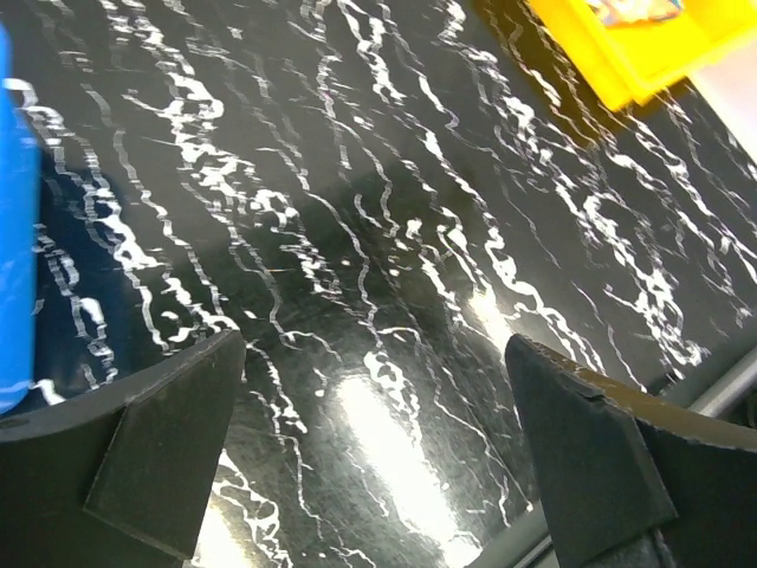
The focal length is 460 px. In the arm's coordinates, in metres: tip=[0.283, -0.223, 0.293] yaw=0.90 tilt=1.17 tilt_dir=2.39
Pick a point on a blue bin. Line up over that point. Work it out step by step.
Blue bin: pixel (19, 153)
Going straight down, the gripper lands at: (314, 400)
Offset right in the image: about -0.273 m
Offset up in the image: about 0.206 m
Image right, in the arm's axes = (cos(yaw), sin(yaw)) = (cos(0.90), sin(0.90)) = (0.622, 0.783)
Image up, in the arm's axes = (-sin(yaw), cos(yaw)) = (-0.783, 0.622)
Move = offset right * image right + offset up * image up = -0.273 * (0.622, 0.783) + 0.206 * (-0.783, 0.622) = (-0.331, -0.086) m
New position = tip + move = (0.283, -0.223) + (-0.331, -0.086) = (-0.048, -0.309) m
Length of the move = sqrt((-0.331)^2 + (-0.086)^2) = 0.342 m
Lined up before the move (within 0.02 m)? 0.342 >= 0.02, so no
